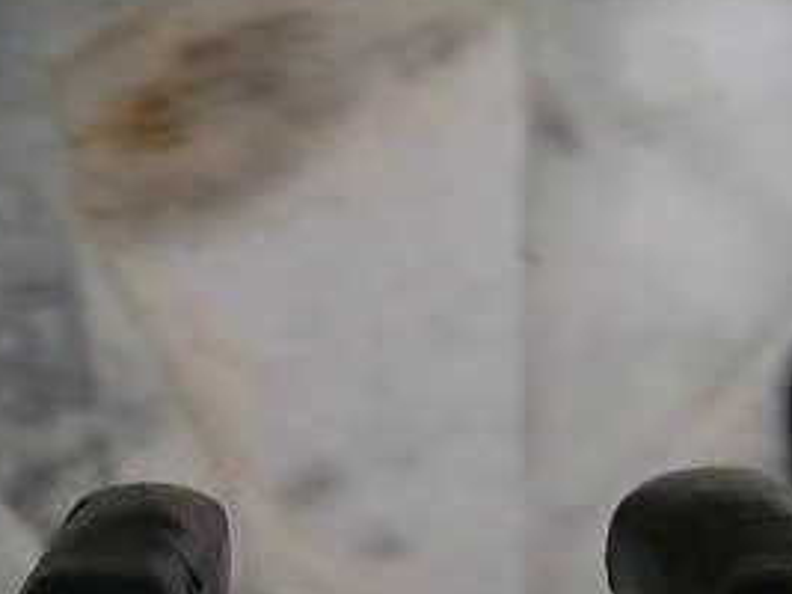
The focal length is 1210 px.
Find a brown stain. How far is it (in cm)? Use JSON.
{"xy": [212, 108], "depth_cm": 62.7}
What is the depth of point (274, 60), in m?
0.618
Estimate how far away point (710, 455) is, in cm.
59.3
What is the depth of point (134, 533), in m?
0.085
